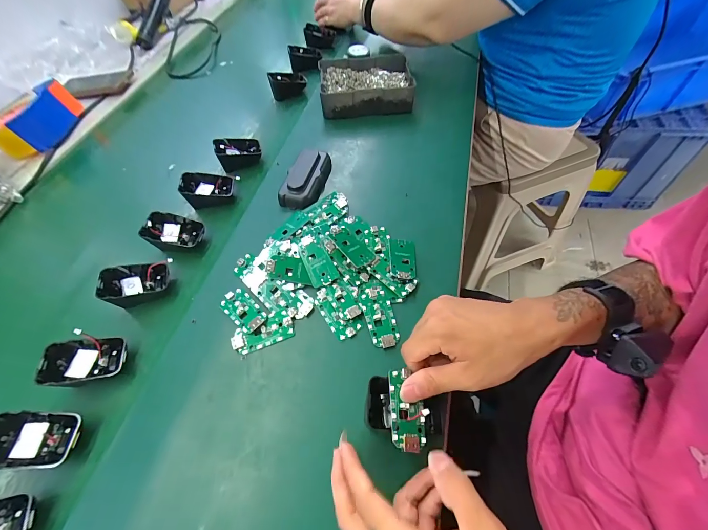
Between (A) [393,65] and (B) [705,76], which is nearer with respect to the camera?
(A) [393,65]

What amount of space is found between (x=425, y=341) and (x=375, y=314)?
86 mm

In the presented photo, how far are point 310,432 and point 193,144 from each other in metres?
0.872

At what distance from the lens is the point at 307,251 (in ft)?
1.207

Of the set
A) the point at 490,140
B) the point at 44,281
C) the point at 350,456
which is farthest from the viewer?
the point at 490,140

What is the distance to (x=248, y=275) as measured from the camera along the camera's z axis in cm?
36.6

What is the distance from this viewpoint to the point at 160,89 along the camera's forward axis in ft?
2.378

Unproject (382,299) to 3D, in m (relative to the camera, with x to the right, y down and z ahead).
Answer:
(0.032, 0.039, 0.347)

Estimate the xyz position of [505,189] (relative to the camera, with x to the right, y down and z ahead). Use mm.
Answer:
(385, -192, 790)

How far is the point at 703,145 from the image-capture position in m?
1.032

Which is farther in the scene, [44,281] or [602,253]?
[602,253]

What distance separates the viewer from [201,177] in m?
0.456

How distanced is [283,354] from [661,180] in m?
1.536

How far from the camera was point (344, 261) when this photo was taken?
0.368 meters

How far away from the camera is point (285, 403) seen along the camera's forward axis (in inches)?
11.79

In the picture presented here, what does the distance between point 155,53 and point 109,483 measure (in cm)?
91.2

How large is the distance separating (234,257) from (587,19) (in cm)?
73.6

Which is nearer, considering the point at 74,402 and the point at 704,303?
the point at 704,303

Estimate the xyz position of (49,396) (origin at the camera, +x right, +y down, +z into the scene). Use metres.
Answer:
(-0.315, 0.136, 0.321)

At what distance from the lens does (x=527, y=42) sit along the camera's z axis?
0.605 metres

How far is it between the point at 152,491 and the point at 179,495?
0.026 metres

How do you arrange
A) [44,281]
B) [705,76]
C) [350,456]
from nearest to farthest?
1. [350,456]
2. [44,281]
3. [705,76]

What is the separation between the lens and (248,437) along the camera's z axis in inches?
11.20
